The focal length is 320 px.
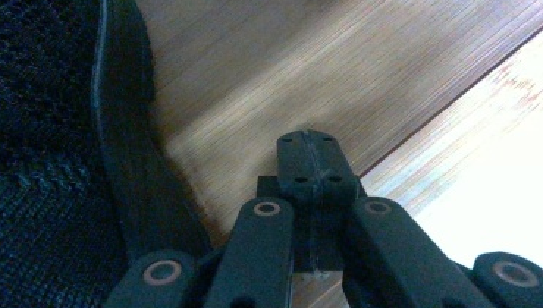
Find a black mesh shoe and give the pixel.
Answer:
(30, 154)

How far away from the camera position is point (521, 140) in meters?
0.105

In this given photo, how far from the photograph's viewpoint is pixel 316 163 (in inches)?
3.31

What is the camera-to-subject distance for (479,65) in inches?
4.47

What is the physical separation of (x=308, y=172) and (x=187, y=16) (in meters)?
0.110

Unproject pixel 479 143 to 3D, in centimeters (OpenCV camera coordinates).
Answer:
(7.0, -0.4, 10.6)

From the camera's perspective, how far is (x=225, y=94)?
0.133m

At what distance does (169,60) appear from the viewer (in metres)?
0.145

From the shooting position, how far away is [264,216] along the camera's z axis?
7.1 centimetres

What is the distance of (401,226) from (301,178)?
0.026 metres

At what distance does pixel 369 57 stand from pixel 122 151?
9.6 cm

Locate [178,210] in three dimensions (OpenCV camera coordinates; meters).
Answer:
(-0.029, 0.018, 0.100)

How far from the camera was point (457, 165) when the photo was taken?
0.106 metres

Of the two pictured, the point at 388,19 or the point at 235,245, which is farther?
the point at 388,19

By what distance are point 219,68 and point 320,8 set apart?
51 mm

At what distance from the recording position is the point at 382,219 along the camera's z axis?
6.9 cm

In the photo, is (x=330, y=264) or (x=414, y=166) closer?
(x=330, y=264)

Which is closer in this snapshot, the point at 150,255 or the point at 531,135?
the point at 150,255
